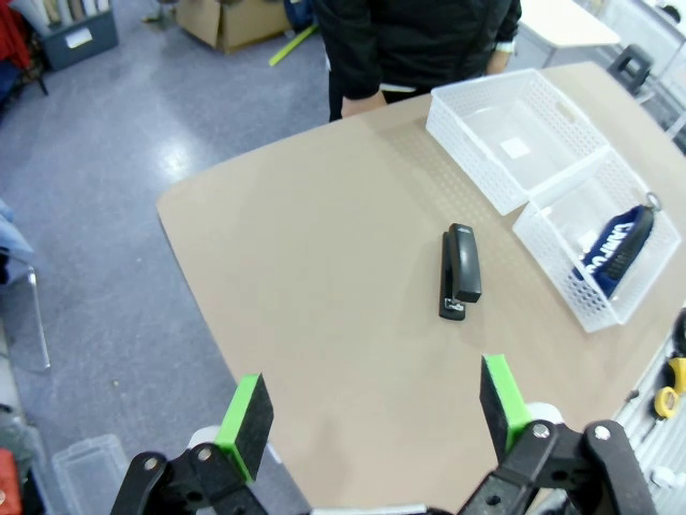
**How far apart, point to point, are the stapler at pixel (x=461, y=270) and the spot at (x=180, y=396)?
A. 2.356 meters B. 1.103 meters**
B

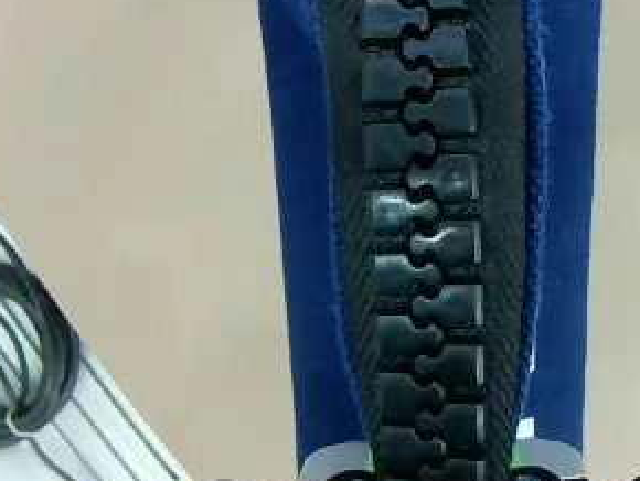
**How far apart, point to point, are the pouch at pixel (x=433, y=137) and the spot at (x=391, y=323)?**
0.023 meters

